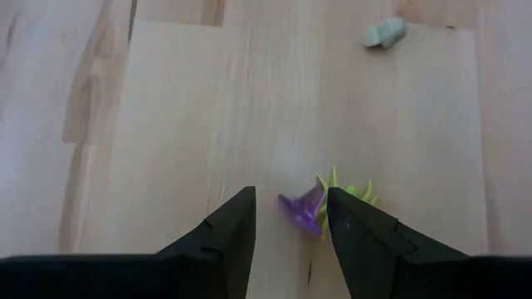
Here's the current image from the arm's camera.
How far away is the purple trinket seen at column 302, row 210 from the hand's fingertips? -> approximately 13 mm
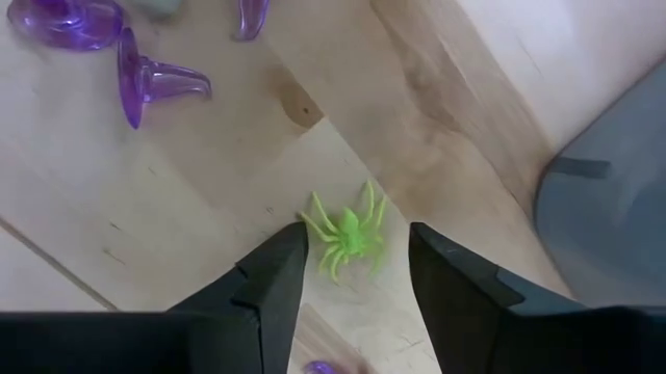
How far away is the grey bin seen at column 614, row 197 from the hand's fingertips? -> approximately 75 mm
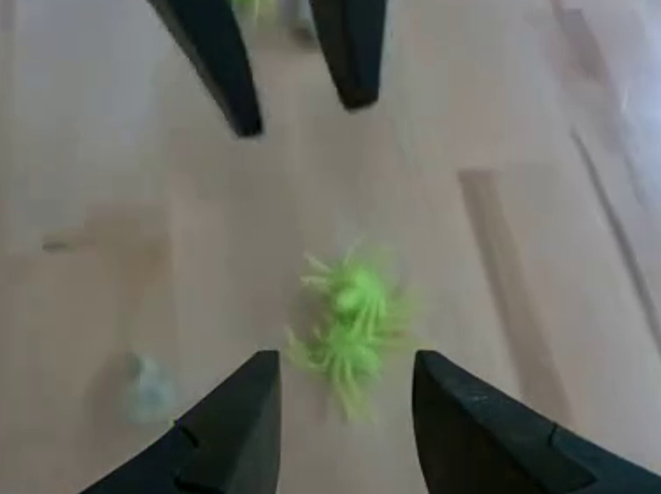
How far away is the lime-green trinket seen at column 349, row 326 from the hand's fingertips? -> approximately 40 mm
